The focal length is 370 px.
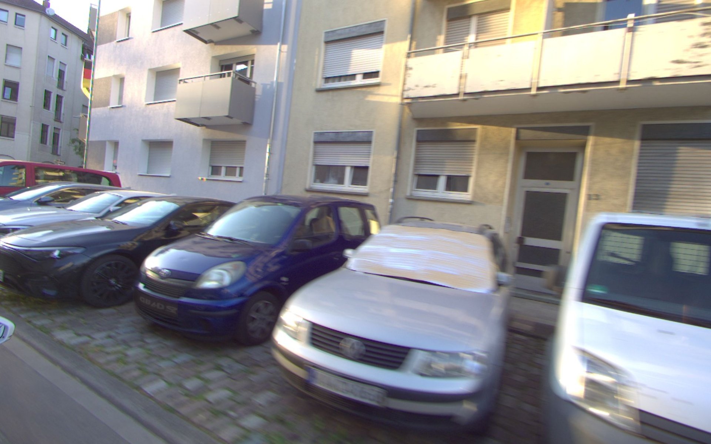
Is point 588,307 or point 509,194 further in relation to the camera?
point 509,194

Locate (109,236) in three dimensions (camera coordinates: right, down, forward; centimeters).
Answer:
(-320, 6, 471)

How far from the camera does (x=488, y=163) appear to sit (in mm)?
8054

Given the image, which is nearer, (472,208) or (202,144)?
(472,208)

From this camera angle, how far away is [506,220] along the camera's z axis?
7886 millimetres

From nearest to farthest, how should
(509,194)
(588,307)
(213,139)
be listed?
1. (588,307)
2. (509,194)
3. (213,139)

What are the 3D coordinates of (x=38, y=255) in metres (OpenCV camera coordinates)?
(-3.77, 0.27, 4.33)

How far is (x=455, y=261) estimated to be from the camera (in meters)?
3.47

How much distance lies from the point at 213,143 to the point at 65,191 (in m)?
5.07

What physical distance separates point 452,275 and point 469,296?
0.25 meters

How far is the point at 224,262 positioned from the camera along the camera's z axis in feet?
12.3

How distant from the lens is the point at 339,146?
10.3 m

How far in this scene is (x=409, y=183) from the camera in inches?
355

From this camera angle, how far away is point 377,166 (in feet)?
31.1

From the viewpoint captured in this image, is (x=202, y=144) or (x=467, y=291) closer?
(x=467, y=291)

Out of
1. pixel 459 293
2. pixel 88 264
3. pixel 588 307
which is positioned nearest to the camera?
pixel 588 307

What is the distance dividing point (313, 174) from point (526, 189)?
570 centimetres

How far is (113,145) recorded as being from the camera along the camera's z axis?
16558 millimetres

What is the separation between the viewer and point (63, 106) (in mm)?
40411

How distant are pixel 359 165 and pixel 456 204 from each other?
2.85 meters

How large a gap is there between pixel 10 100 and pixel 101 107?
100ft

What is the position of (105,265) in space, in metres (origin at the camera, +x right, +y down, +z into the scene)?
(-3.15, 0.41, 4.57)

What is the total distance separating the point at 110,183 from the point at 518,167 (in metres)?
11.8
